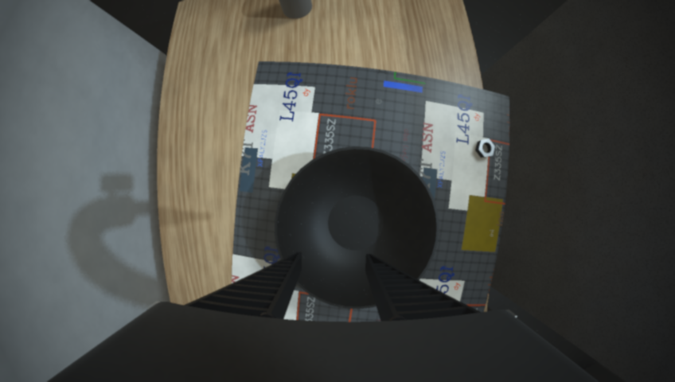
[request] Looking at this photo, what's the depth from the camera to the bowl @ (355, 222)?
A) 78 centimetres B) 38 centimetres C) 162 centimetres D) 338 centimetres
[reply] B
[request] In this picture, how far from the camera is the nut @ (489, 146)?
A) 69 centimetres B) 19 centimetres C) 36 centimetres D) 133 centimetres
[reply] C
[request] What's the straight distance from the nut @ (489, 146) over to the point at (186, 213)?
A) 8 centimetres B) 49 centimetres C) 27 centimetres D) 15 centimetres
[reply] B
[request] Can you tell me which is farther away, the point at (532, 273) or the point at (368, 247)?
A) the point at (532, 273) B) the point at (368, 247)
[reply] A
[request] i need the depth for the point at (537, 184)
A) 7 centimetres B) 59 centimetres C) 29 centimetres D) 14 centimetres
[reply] B
